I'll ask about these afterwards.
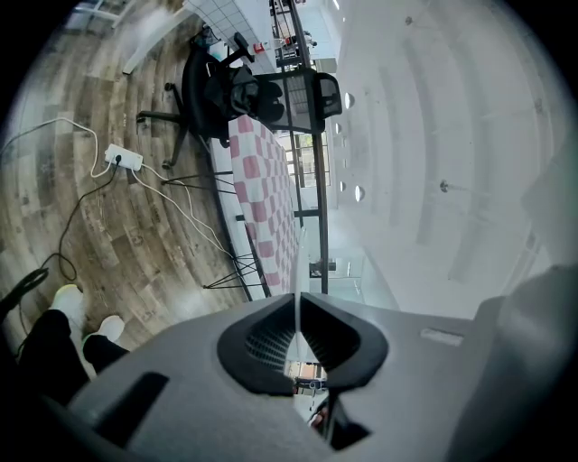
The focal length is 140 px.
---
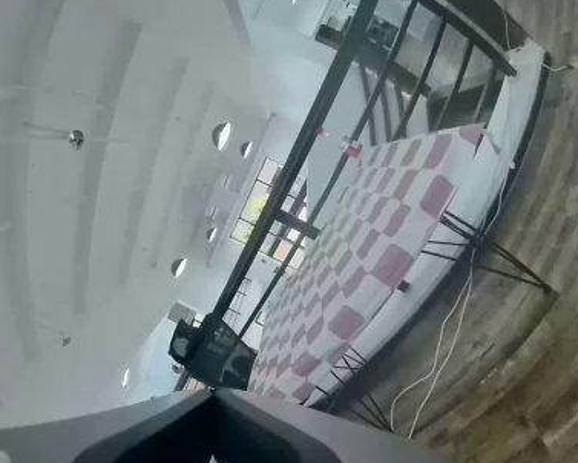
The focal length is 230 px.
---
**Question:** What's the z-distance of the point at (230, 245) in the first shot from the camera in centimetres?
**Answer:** 151.4

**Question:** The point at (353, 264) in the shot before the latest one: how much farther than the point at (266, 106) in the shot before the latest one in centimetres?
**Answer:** 383.9

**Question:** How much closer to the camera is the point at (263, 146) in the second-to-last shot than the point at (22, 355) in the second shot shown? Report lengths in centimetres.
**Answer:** 114.1

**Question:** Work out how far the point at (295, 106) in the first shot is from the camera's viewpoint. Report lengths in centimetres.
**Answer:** 80.7

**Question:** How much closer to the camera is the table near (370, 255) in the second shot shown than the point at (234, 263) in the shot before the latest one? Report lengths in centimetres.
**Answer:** 94.5

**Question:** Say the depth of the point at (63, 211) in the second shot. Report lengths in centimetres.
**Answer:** 249.6

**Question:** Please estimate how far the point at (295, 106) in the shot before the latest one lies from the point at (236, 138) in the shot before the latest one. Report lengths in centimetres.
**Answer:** 67.7

